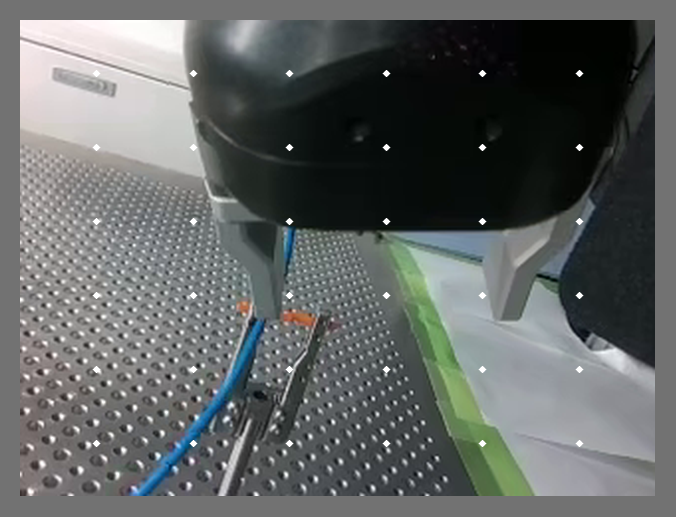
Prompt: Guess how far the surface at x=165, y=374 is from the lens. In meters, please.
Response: roughly 0.435 m

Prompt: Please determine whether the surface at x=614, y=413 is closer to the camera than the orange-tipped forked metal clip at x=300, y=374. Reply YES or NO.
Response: NO

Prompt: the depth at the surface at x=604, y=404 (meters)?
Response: roughly 0.647 m

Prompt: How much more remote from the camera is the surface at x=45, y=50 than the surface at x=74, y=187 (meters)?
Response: roughly 0.498 m

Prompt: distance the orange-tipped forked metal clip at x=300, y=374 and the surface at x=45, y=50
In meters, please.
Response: roughly 1.175 m

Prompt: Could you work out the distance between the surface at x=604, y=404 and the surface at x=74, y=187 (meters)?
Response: roughly 0.629 m

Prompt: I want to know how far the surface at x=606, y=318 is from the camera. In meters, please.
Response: roughly 0.844 m

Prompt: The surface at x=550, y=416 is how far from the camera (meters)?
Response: roughly 0.568 m

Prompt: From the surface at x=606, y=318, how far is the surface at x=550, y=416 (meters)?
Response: roughly 0.333 m

